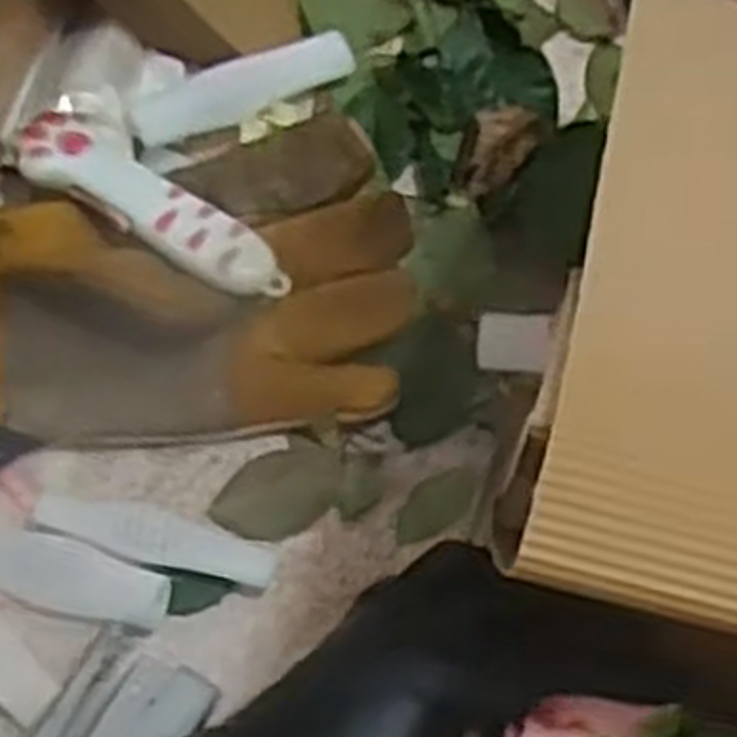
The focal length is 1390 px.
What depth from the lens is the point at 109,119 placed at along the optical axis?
0.548m

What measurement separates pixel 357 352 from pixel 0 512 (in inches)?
5.81

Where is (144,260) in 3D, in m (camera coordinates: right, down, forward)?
(-0.084, -0.040, 0.523)

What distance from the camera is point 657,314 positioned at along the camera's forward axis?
1.127ft

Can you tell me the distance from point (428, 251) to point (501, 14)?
10.3cm

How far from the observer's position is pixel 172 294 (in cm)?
52.0

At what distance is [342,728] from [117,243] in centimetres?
22.2

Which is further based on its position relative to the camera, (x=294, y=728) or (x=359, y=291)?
(x=359, y=291)

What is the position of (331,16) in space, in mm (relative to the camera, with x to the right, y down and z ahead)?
(-16, -141, 586)

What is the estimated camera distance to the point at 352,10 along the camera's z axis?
0.589m

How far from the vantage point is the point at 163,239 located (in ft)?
1.672

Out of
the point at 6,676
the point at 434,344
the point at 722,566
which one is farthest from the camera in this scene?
the point at 434,344

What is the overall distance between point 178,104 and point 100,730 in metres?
0.238

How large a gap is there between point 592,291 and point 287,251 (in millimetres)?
206

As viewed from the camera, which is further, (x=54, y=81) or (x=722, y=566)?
(x=54, y=81)

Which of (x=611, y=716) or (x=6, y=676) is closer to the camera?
(x=611, y=716)

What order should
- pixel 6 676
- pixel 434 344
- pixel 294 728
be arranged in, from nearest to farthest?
1. pixel 294 728
2. pixel 6 676
3. pixel 434 344

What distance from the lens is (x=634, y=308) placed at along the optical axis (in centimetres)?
34.2

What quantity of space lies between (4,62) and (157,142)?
0.277 feet

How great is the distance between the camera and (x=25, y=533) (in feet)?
1.667

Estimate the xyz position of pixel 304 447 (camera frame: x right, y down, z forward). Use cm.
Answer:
(-2.4, 3.0, 52.9)

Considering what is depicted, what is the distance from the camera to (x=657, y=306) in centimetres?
34.5

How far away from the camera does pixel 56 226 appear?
52.1 cm
